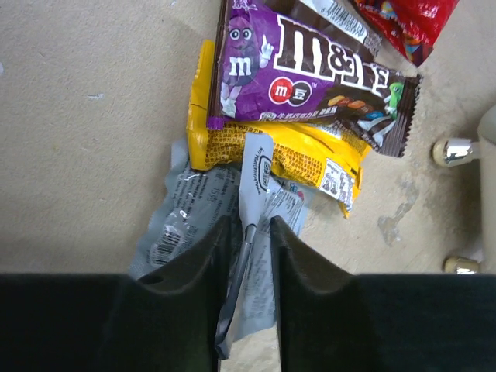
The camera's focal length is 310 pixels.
To move the purple candy packet located at (310,66) onto the spot of the silver foil pack located at (190,213) by the shortest path, which way does it go in the image, right or left?
Left

So that the arms' paths don't cross, which object should the left-hand arm in the image handle, the purple candy packet located at (310,66) or the silver foil pack located at (190,213)?
The silver foil pack

